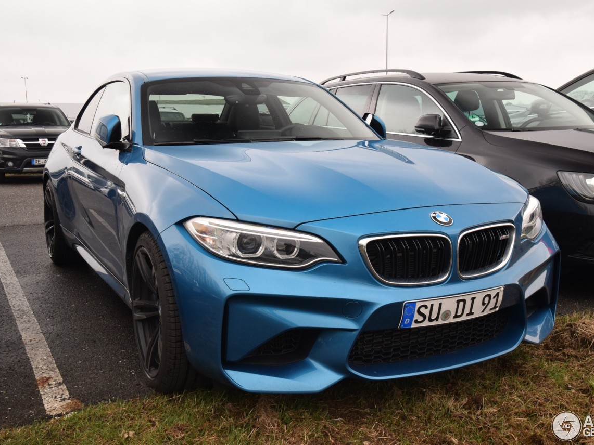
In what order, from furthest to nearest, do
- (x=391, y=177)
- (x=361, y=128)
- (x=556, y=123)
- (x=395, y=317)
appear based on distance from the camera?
(x=556, y=123) → (x=361, y=128) → (x=391, y=177) → (x=395, y=317)

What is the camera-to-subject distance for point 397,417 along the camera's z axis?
2536mm

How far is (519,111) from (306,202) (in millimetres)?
3484

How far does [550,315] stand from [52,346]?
2591 mm

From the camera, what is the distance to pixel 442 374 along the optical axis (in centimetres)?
291

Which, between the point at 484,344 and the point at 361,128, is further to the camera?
the point at 361,128

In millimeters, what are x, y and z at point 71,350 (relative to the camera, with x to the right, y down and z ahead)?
(-1226, 694, 3391)

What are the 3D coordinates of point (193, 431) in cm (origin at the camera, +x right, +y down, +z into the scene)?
(-40, 82, 244)

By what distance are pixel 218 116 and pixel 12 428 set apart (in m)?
1.98

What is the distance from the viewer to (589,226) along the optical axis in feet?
12.7

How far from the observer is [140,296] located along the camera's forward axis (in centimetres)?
293

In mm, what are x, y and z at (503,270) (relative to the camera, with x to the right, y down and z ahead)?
(846, 197, 2563)

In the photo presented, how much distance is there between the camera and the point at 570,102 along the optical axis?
18.2 feet

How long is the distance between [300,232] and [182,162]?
2.67 ft

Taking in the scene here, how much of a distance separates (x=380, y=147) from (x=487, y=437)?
5.41 feet

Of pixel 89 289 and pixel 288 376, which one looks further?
pixel 89 289

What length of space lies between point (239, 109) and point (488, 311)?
196 cm

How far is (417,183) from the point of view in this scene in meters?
2.69

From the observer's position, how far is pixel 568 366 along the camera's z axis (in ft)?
9.86

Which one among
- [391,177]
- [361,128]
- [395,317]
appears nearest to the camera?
[395,317]

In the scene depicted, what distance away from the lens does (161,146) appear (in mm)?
3232

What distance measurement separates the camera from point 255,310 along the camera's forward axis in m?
2.24

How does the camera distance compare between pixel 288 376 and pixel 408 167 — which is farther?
pixel 408 167
